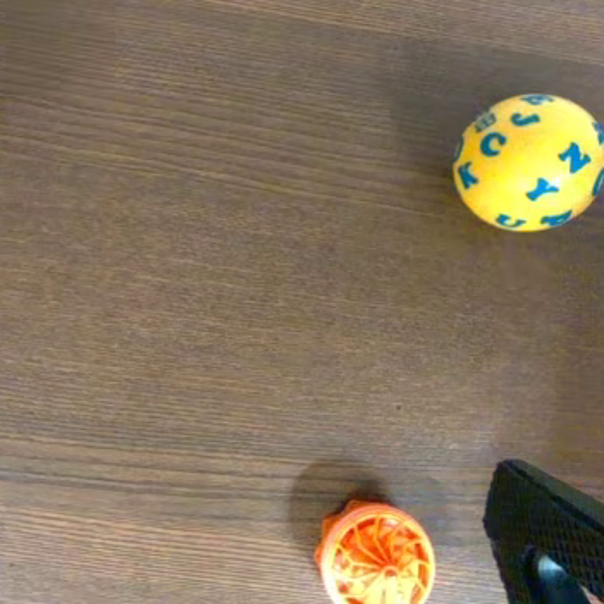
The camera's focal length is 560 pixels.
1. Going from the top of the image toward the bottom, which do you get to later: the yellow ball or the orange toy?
The orange toy.
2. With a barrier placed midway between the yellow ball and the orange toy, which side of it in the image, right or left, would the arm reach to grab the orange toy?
Left.
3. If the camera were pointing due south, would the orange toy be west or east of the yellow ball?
East.
